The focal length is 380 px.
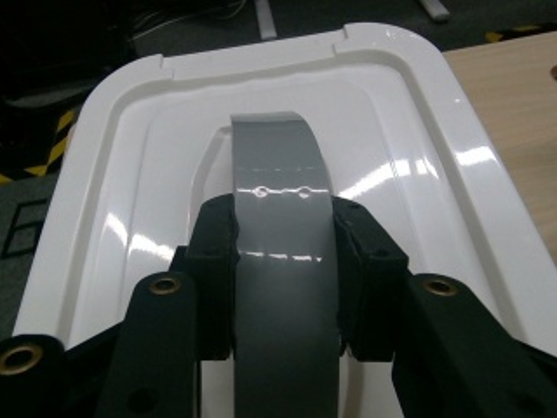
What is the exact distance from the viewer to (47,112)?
1.40 meters

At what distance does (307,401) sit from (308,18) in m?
1.95

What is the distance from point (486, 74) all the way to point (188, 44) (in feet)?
4.95

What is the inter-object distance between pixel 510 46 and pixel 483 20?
1.52 meters

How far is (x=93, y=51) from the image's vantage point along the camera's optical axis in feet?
4.93

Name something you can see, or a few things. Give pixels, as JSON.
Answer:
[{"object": "grey strap handle", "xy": [281, 199]}]

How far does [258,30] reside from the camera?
5.610 ft

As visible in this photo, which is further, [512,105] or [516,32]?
[516,32]

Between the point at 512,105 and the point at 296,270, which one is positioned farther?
the point at 512,105

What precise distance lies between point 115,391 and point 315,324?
0.169ft

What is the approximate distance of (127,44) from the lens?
5.279 feet

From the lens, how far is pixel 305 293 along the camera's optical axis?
0.09 metres

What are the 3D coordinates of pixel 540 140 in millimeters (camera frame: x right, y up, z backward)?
(243, 64, -370)

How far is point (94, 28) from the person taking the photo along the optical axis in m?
1.44

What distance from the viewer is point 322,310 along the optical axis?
0.295 ft

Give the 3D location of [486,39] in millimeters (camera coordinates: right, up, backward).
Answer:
(847, 695, -1607)

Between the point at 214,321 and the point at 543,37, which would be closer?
the point at 214,321

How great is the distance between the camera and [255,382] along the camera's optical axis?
3.35 inches
